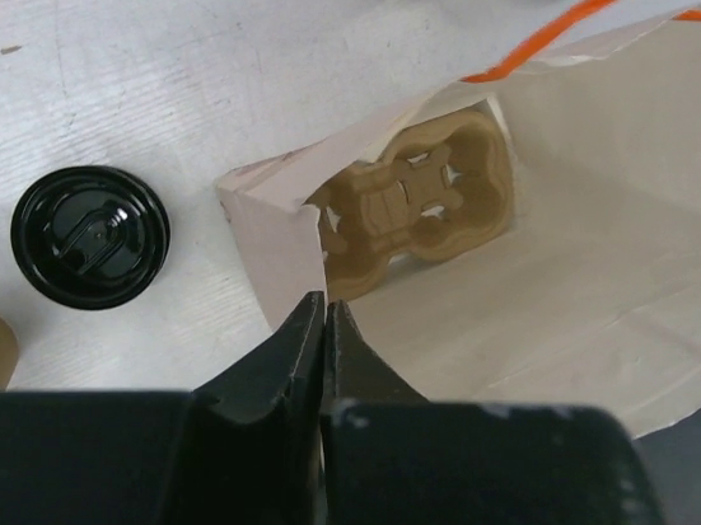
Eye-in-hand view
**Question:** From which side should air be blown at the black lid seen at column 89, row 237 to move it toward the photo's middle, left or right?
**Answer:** left

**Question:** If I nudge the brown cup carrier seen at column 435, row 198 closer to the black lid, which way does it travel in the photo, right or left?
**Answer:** left

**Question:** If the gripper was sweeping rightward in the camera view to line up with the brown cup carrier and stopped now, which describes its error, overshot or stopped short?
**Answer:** stopped short

